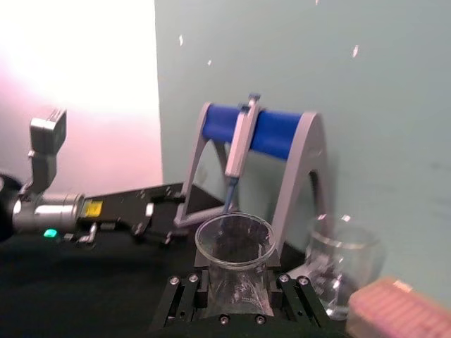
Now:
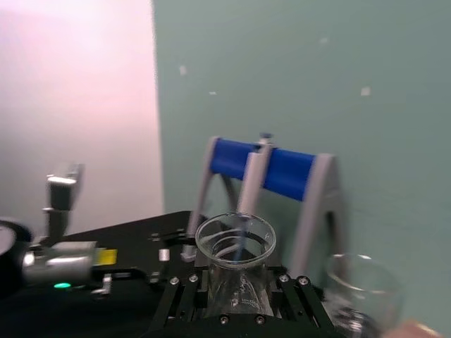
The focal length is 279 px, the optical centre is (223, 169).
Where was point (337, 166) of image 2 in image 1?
[322, 125]
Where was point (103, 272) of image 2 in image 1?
[90, 223]
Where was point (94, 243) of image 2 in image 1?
[81, 193]
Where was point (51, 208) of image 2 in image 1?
[33, 151]
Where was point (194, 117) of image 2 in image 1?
[191, 88]
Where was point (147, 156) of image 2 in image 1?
[145, 129]
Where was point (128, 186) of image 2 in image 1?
[126, 158]
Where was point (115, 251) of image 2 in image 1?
[100, 202]
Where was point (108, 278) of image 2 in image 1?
[94, 228]
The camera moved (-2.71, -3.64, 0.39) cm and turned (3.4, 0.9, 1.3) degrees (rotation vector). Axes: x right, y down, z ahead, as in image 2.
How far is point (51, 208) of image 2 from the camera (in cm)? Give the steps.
Match in image 1: (33, 151)
Lens distortion: small
Corrected for the turn = (33, 151) rotated by (-3.4, -0.9, -1.3) degrees = (27, 172)
Parallax in y = 172 - 208 = -36 px
Pixels from centre = 172 - 169 = 3 px
Depth = (focal length * move down - pixels from centre * move ahead) / parallax = (279 * (-3.64) - 3 * 0.39) / (-36) = (-1015.56 - 1.17) / (-36) = -1016.73 / (-36) = 28.2 cm
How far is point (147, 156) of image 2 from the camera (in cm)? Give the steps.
Match in image 1: (145, 129)
Lens distortion: small
Corrected for the turn = (145, 129) rotated by (-3.4, -0.9, -1.3) degrees = (140, 147)
Parallax in y = 147 - 156 = -9 px, too small to triangulate
Depth ~ 109.5 cm
